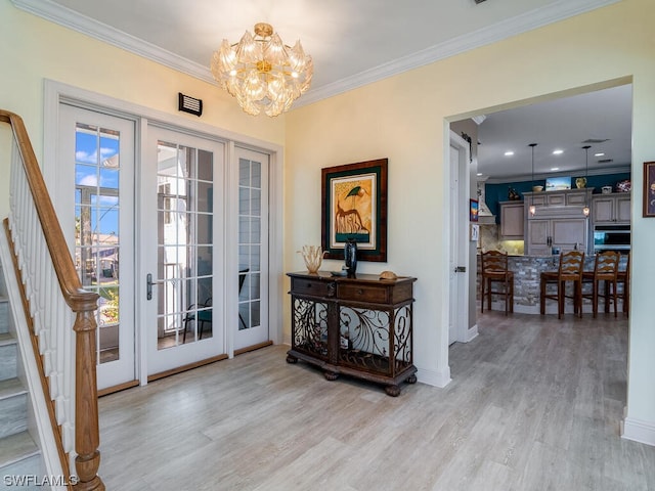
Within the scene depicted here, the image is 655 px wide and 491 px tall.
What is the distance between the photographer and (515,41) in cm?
277

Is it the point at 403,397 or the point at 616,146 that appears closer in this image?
the point at 403,397

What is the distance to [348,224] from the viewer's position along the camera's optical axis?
12.5 feet

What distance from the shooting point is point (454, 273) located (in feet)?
14.6

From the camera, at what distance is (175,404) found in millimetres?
2807

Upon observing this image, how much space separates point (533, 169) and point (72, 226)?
975 centimetres

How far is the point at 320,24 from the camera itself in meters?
2.77

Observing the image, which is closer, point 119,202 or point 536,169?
point 119,202

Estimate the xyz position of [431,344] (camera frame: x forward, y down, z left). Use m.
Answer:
(3.24, 0.91, -0.96)

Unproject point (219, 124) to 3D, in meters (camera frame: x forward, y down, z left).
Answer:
(3.70, -1.27, 1.13)

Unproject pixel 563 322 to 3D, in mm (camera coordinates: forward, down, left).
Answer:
(5586, 1226, -3744)

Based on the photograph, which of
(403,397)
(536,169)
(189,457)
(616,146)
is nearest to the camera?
(189,457)

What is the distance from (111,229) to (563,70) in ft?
12.5

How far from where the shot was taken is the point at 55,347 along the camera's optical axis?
1.57m

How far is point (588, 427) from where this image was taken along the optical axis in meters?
2.50

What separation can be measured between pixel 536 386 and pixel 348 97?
3.40m

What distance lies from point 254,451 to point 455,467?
122cm

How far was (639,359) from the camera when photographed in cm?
231

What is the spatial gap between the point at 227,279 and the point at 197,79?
207cm

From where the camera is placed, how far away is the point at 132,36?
295cm

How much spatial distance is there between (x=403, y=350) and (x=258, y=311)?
1835mm

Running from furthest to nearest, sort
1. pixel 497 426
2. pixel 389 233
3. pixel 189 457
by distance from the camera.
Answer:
pixel 389 233 → pixel 497 426 → pixel 189 457
